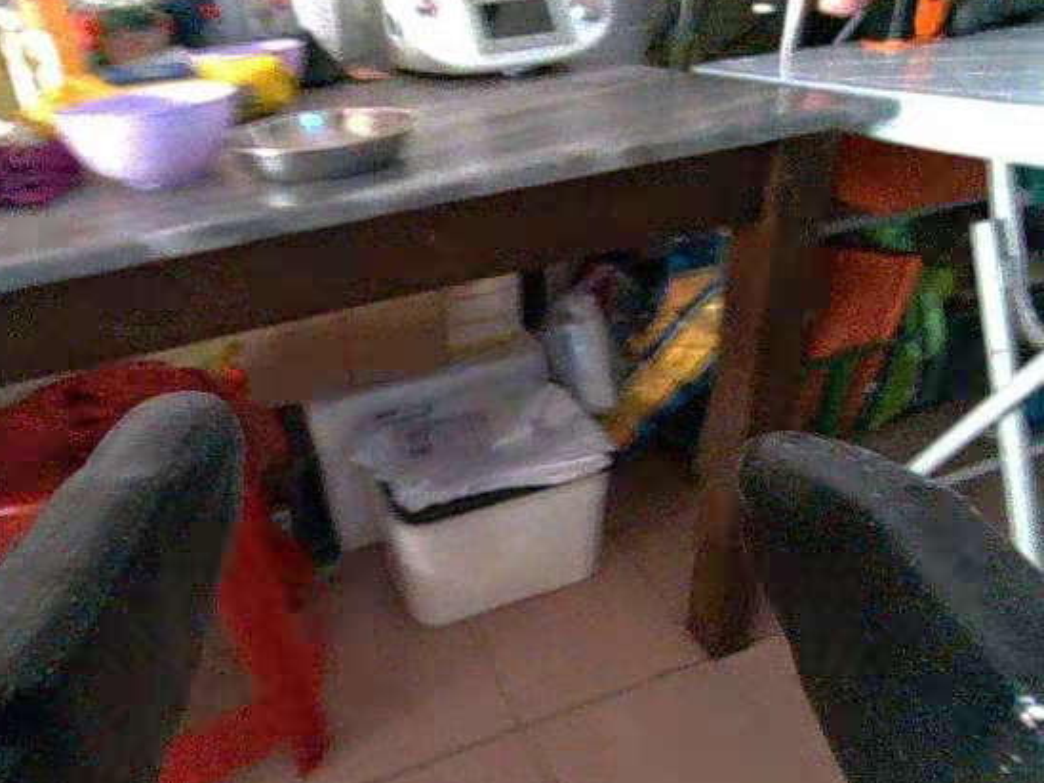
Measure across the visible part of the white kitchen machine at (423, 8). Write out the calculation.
Actual span ≈ 41.7 cm
Edges: (296, 8), (612, 8)
Span in pixels = 612 − 296 = 316 px
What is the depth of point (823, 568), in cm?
8.2
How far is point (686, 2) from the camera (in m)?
1.106
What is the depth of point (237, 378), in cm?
109.5
